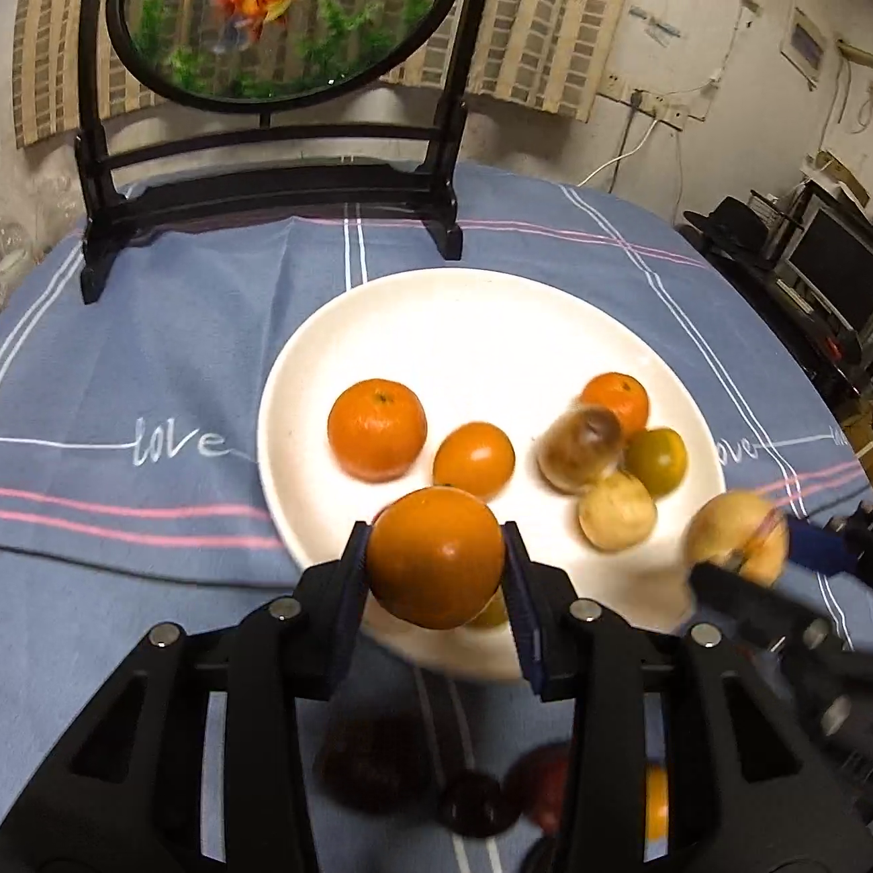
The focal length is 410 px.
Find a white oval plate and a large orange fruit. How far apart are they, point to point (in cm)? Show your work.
White oval plate: at (501, 350), depth: about 26.5 cm
Large orange fruit: at (434, 553), depth: about 9.5 cm
Gap across the image: about 9.1 cm
Depth gap = 26.5 - 9.5 = 17.0 cm
Distance = sqrt(gap across the image^2 + depth gap^2) = sqrt(9.1^2 + 17.0^2) = 19.3 cm
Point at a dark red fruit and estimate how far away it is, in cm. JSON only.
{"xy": [371, 765], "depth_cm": 11.7}
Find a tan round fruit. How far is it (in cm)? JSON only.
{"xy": [726, 526], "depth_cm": 10.4}
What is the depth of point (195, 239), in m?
0.309
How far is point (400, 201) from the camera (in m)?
0.365
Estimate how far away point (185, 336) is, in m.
0.231
